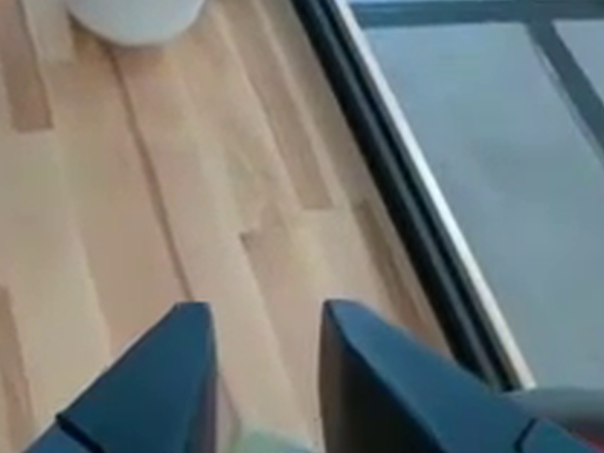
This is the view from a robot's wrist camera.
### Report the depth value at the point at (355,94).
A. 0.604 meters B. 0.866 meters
A

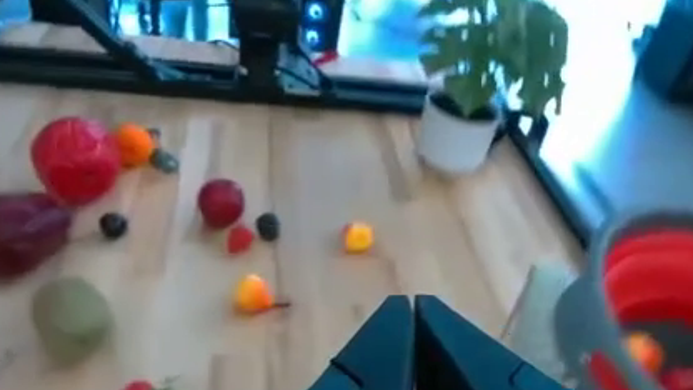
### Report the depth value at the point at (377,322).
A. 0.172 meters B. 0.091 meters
B

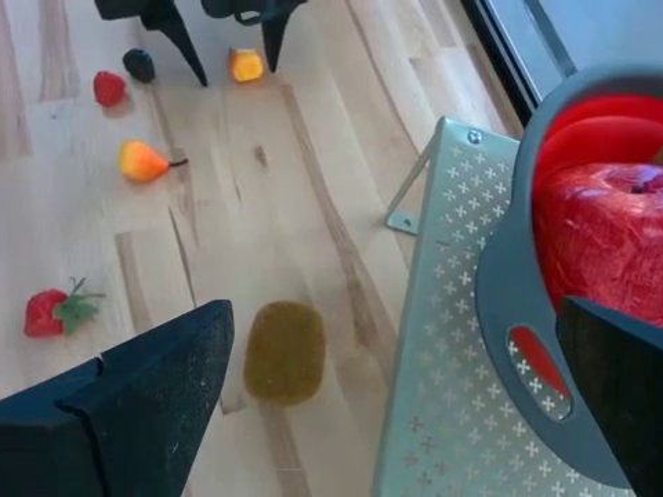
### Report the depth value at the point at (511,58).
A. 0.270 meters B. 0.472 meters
B

